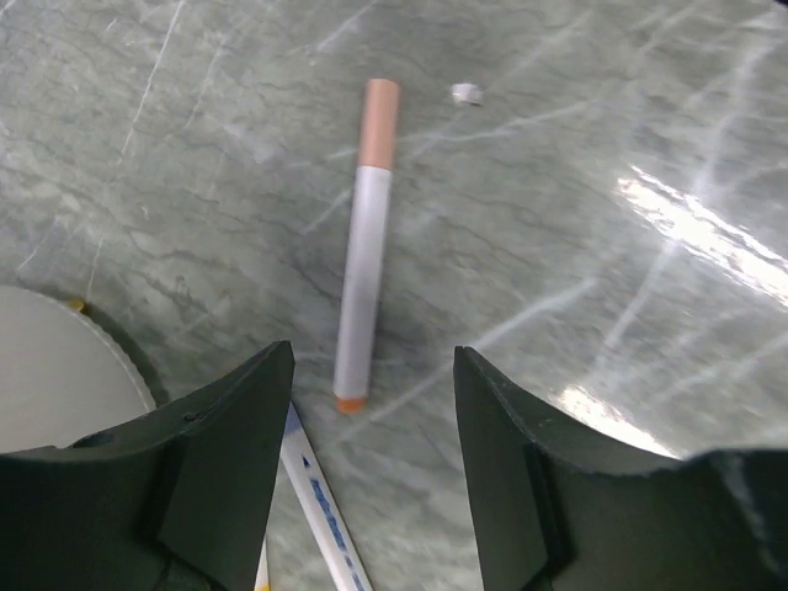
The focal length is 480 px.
What's the straight-line gap from fingertip to the slim pen at pixel (366, 240)?
(A) 3.8 inches
(B) 2.0 inches
=> (B)
What's the straight-line gap from fingertip to the round organiser at pixel (49, 369)?
(A) 9.3 inches
(B) 4.3 inches
=> (B)
